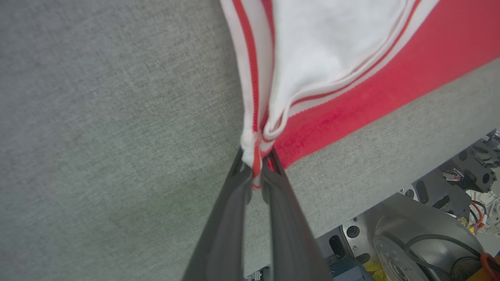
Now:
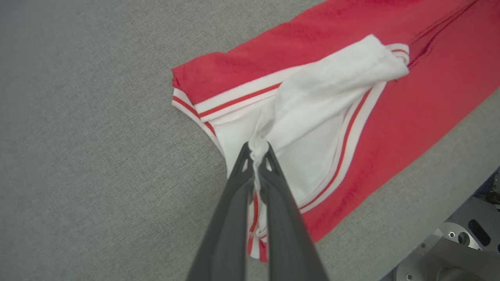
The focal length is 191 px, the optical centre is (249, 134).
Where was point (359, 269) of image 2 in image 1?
[354, 196]
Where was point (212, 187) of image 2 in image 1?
[176, 29]
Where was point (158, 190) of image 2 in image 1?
[67, 12]
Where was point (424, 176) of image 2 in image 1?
[459, 102]
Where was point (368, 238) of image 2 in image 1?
[377, 161]
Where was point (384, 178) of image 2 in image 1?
[423, 89]
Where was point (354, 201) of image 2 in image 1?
[381, 109]
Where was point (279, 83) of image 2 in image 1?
out of view
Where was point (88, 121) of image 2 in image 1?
out of view
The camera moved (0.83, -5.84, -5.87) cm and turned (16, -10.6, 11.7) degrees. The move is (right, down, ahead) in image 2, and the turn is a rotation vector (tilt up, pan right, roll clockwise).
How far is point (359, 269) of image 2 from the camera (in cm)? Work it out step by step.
Match in image 1: (354, 196)
Lens distortion: small
Without the rotation = (354, 196) rotated by (-16, 10.6, -11.7) degrees = (447, 243)
Shift in x = 447 - 359 = 88 px
Pixels from centre = 447 - 249 = 198 px
Depth = (focal length × move right - pixels from centre × move ahead) / shift = (191 × 0.83 - 198 × (-5.87)) / 88 = (158.53 - (-1162.26)) / 88 = 1320.79 / 88 = 15.0 cm
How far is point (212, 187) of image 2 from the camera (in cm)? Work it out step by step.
Match in image 1: (176, 29)
Lens distortion: small
Without the rotation = (176, 29) rotated by (-16, 10.6, -11.7) degrees = (207, 105)
Shift in y = 105 - 187 = -82 px
Pixels from centre = 105 - 134 = -29 px
Depth = (focal length × move down - pixels from centre × move ahead) / shift = (191 × (-5.84) - (-29) × (-5.87)) / (-82) = (-1115.44 - 170.23) / (-82) = -1285.67 / (-82) = 15.7 cm
